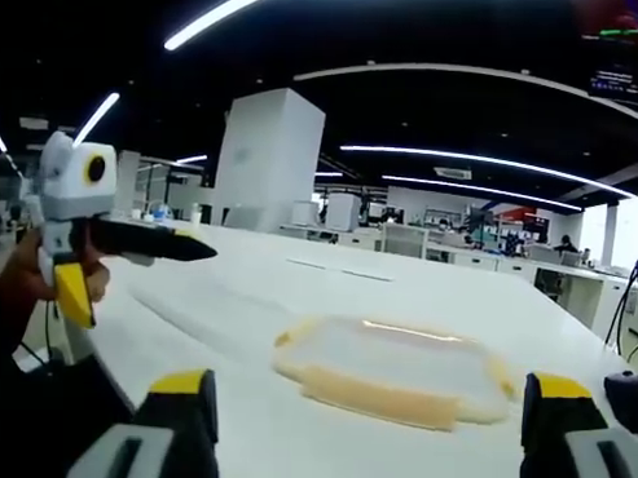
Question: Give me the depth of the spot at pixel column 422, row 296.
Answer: 0.505 m.

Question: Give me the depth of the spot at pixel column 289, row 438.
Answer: 0.132 m.

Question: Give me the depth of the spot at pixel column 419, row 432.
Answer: 0.138 m.

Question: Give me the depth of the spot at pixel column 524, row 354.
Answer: 0.238 m.

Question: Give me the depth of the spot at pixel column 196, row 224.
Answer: 1.704 m.

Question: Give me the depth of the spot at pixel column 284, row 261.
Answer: 0.751 m.

